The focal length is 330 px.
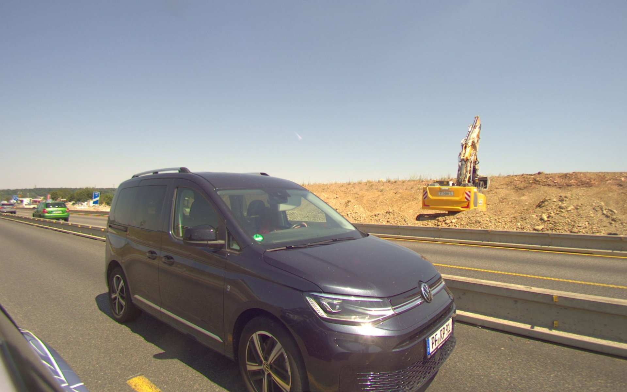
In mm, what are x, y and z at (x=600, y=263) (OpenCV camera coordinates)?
(6394, 1466, 7148)

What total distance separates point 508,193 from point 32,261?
3786 centimetres

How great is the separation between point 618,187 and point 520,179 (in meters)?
7.87

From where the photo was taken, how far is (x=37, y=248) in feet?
35.6

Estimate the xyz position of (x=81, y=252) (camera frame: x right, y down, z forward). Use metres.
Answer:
(-6.78, 1.67, 9.71)

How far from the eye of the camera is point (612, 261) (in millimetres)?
7553

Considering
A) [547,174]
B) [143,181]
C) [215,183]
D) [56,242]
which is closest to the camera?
[143,181]

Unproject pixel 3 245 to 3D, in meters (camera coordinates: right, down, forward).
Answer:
(-10.77, 1.74, 11.51)

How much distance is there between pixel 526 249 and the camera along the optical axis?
369 inches

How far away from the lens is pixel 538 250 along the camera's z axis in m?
9.17

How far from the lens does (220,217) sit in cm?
534

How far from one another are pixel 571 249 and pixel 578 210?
6.54m

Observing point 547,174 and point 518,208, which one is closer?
point 518,208

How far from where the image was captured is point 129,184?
13.6ft

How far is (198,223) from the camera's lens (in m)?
5.06

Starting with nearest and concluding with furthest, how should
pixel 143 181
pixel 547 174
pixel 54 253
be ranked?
1. pixel 143 181
2. pixel 54 253
3. pixel 547 174

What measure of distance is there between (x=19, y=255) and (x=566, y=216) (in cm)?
1937

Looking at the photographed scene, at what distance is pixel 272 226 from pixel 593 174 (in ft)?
127

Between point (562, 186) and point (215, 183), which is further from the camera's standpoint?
point (562, 186)

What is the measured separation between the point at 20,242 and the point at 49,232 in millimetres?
5144

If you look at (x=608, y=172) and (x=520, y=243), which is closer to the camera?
(x=520, y=243)

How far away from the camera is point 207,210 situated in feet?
16.5

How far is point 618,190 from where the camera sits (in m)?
28.8
